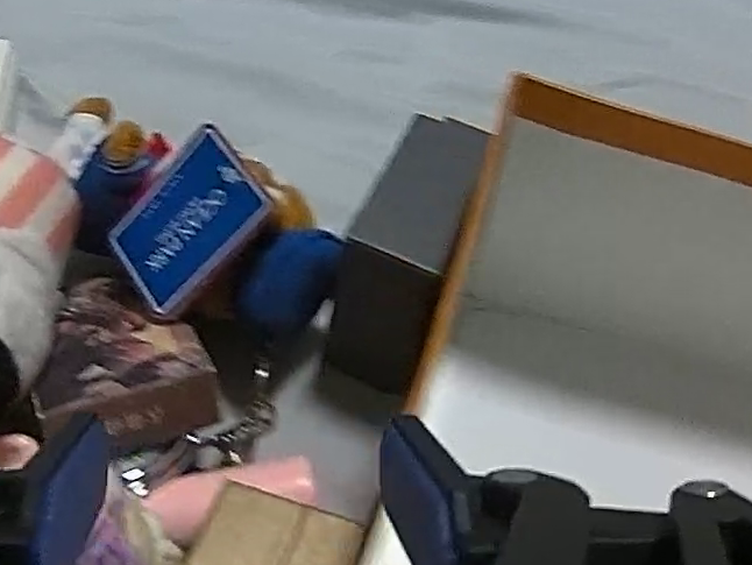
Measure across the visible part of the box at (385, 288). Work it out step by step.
Real span ~ 9.9 cm
Edge pixels: (357, 379), (439, 121)
Span in the image = sqrt((439 - 357)**2 + (379 - 121)**2) = 271 px
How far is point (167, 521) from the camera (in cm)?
26.8
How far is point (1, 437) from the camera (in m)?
0.239
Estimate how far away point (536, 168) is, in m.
0.282
